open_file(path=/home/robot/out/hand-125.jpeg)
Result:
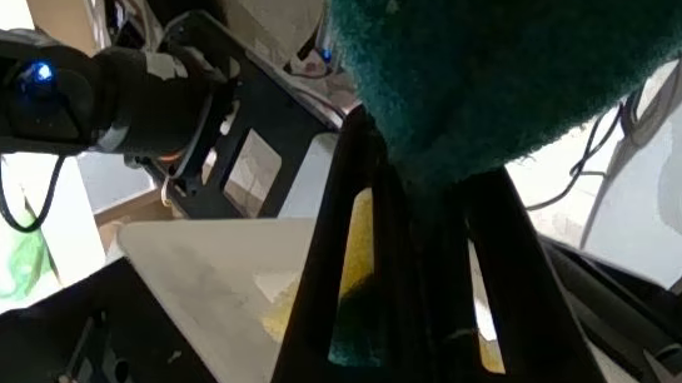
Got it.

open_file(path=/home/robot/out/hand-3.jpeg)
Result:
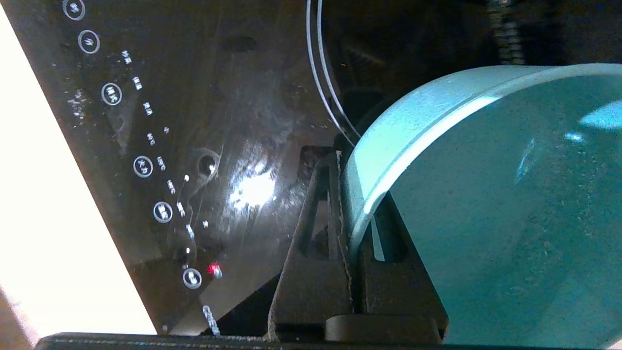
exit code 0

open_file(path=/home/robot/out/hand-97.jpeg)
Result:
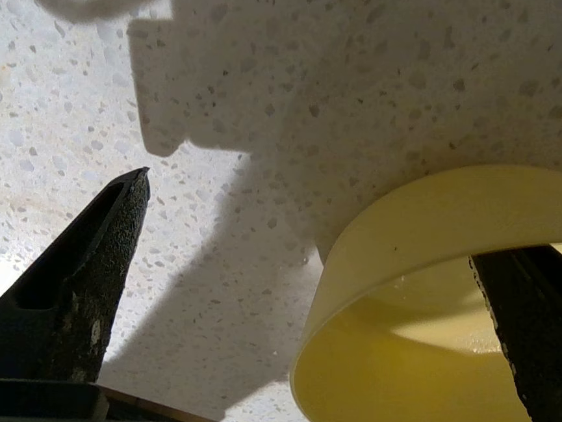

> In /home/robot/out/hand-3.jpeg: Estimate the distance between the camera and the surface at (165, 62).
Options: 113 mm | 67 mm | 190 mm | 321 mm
190 mm
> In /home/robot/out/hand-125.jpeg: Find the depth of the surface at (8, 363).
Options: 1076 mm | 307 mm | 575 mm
307 mm
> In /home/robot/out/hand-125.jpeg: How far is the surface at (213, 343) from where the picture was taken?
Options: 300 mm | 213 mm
300 mm
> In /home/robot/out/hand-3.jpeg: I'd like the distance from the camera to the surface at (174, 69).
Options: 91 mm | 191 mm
191 mm
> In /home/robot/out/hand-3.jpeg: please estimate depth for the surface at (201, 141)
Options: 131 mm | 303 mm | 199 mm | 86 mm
199 mm
